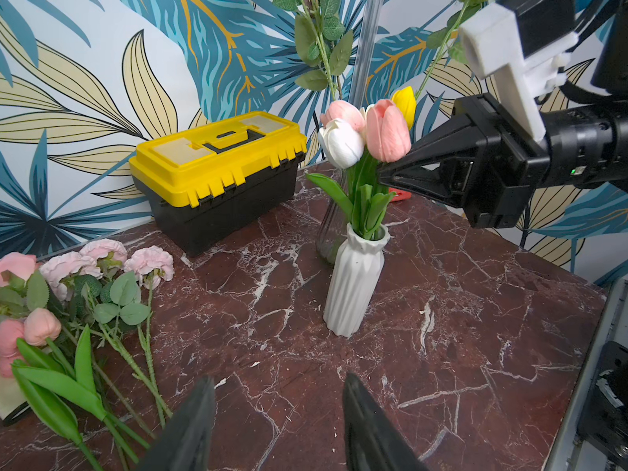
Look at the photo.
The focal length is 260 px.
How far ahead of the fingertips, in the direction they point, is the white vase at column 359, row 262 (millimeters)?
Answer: 219
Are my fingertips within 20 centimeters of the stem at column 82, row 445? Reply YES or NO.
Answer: NO.
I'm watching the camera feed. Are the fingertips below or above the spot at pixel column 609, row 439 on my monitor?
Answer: Above.
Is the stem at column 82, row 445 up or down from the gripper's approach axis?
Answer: down
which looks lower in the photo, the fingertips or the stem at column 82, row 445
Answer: The stem at column 82, row 445.
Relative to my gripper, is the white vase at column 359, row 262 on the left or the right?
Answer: right
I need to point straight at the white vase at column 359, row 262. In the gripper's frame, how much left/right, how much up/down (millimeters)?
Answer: right by 105 and down by 91
